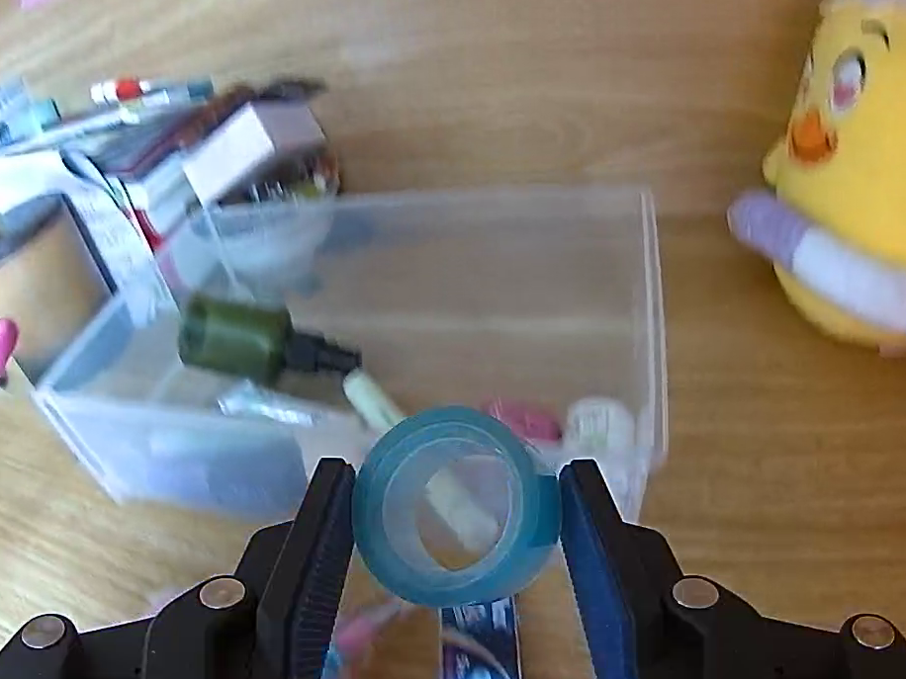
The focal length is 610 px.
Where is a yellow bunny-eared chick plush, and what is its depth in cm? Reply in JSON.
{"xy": [900, 205], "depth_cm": 19.1}
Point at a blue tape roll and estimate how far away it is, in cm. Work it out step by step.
Pixel: (427, 441)
Endpoints: (443, 408), (467, 603)
Span in the image = sqrt((467 - 443)^2 + (603 - 408)^2) = 196 px
Physical span ≈ 3.8 cm
Distance = focal length * physical span / span in the image = 610 * 3.8 / 196 = 11.8 cm
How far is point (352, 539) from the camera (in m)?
0.112
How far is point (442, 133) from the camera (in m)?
0.396
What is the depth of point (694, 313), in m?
0.311
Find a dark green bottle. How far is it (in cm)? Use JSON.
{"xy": [229, 338], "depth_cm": 29.2}
